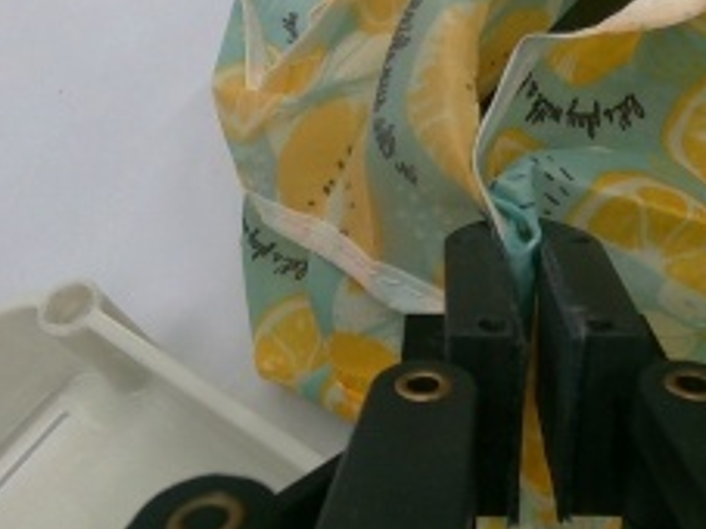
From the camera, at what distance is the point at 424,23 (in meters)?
0.125

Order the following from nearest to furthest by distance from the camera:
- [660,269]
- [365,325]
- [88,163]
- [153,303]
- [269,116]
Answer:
[660,269]
[365,325]
[269,116]
[153,303]
[88,163]

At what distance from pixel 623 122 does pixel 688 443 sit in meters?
0.083

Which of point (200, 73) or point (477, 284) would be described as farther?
point (200, 73)

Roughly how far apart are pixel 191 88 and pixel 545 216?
205 millimetres

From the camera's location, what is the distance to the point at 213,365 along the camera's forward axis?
21.1 centimetres

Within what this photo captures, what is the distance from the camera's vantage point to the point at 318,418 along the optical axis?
0.192m

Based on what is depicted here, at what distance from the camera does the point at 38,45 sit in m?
0.329

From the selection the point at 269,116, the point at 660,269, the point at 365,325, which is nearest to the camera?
the point at 660,269

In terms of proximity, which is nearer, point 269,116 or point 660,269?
point 660,269

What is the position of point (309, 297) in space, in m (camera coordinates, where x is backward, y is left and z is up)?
(-0.174, 0.010, -0.008)

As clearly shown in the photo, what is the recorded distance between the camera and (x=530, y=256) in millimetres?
100

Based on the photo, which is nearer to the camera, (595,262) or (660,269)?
(595,262)

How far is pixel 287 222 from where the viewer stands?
0.567 ft

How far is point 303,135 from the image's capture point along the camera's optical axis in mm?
174

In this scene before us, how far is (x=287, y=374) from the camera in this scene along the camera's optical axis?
0.184 metres

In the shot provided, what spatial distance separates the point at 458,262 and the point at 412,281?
0.040 meters

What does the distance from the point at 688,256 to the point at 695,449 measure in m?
0.063

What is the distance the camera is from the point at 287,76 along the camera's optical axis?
0.590ft

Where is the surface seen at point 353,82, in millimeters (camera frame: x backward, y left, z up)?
(-168, 0, 45)

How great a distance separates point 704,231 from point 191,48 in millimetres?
246

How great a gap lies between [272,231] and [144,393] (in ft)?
0.216

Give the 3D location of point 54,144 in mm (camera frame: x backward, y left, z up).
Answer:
(-285, 118, 48)
